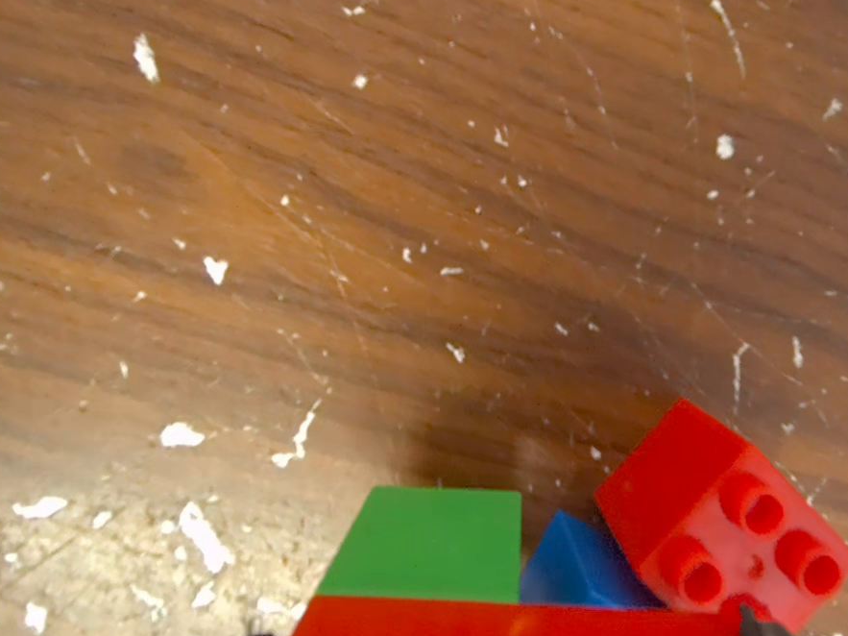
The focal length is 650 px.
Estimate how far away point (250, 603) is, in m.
0.151
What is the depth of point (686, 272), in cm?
15.4
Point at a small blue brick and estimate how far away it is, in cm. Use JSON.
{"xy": [581, 574], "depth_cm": 12.7}
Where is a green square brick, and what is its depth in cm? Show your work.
Pixel: (434, 542)
Edges: (344, 540), (519, 547)
Apparent size = sqrt((519 - 344)^2 + (547 - 540)^2) = 175 px
Real size ≈ 3.1 cm
Distance = focal length * real size / apparent size = 650 * 3.1 / 175 = 11.5 cm
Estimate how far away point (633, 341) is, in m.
0.155
